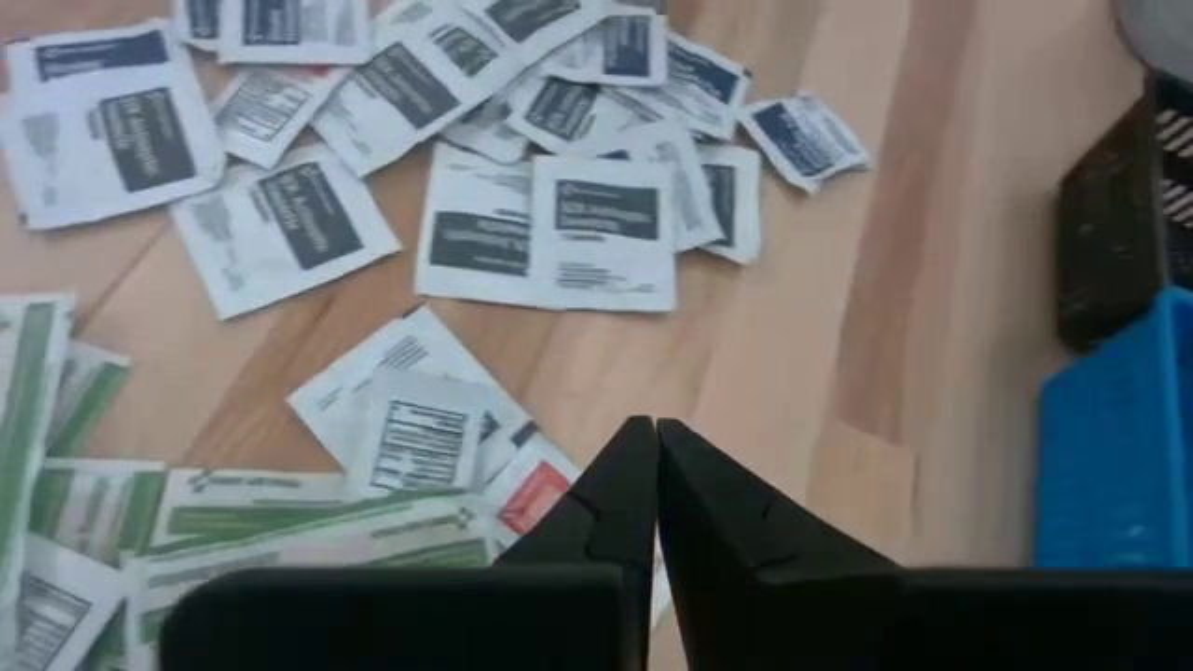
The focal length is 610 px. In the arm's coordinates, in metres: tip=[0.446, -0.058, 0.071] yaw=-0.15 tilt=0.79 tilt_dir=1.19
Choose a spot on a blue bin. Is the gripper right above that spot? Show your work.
Blue bin: pixel (1115, 403)
Spot straight below the gripper: (570, 502)
Offset right in the image ≈ 0.168 m
Offset up in the image ≈ 0.030 m
Image right, in the arm's axes = (cos(yaw), sin(yaw)) = (cos(-0.15), sin(-0.15)) = (0.989, -0.149)
Image up, in the arm's axes = (-sin(yaw), cos(yaw)) = (0.149, 0.989)
Move = offset right · image right + offset up · image up = 0.168 · (0.989, -0.149) + 0.030 · (0.149, 0.989) = (0.171, 0.005) m
New position = tip + move = (0.446, -0.058) + (0.171, 0.005) = (0.617, -0.053) m
Length of the move = √(0.171² + 0.005²) = 0.171 m
Lined up (within 0.02 m)? 0.171 ≥ 0.02, so no
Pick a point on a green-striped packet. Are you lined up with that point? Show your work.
Green-striped packet: pixel (97, 369)
Spot straight below the gripper: (570, 502)
Offset right in the image ≈ -0.135 m
Offset up in the image ≈ 0.030 m
Image right, in the arm's axes = (cos(yaw), sin(yaw)) = (cos(-0.15), sin(-0.15)) = (0.989, -0.149)
Image up, in the arm's axes = (-sin(yaw), cos(yaw)) = (0.149, 0.989)
Move = offset right · image right + offset up · image up = -0.135 · (0.989, -0.149) + 0.030 · (0.149, 0.989) = (-0.129, 0.050) m
New position = tip + move = (0.446, -0.058) + (-0.129, 0.050) = (0.317, -0.008) m
Length of the move = √((-0.129)² + 0.050²) = 0.138 m
Lined up (within 0.02 m)? 0.138 ≥ 0.02, so no
